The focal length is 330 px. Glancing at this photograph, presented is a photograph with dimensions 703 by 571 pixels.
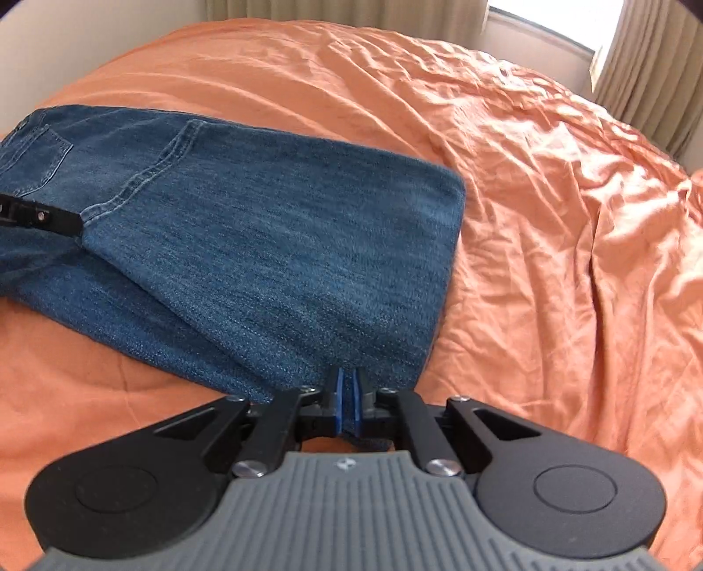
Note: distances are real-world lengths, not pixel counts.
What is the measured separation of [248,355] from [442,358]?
103 mm

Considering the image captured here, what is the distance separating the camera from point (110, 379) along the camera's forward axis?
139 mm

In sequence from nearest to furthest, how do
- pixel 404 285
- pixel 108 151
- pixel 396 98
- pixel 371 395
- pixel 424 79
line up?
pixel 371 395
pixel 404 285
pixel 108 151
pixel 396 98
pixel 424 79

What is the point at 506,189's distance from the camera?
271mm

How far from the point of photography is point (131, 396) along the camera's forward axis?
137mm

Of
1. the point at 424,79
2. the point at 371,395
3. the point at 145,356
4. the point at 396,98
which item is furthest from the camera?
the point at 424,79

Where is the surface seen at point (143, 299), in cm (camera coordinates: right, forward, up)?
(-12.7, 16.8, -0.3)

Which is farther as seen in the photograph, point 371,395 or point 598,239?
point 598,239

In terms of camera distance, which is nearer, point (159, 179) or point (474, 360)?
point (474, 360)

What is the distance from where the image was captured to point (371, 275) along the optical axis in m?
0.204

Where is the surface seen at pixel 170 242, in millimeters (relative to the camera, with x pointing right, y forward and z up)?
(-124, 194, 36)

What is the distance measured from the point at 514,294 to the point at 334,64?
1.500 ft

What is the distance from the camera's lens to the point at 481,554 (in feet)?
0.115

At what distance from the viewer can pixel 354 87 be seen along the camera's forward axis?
14.75 inches

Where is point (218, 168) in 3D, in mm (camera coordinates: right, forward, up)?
(-116, 246, 108)

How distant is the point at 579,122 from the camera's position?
1.385 feet

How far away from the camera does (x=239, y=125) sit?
10.76 inches

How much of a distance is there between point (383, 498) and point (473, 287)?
17.4cm

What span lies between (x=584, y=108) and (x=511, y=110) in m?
0.282

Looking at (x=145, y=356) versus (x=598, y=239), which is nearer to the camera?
(x=145, y=356)

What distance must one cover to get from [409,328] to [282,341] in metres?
0.070

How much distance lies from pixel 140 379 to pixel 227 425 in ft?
0.378

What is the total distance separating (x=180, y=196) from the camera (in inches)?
8.78
